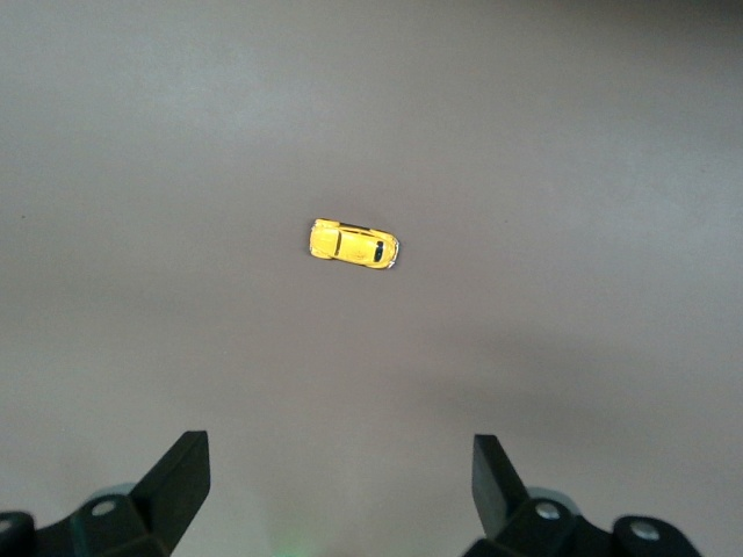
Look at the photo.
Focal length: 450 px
how far to the yellow beetle car from the fingertips
Report lengths in cm. Digits only. 39.0
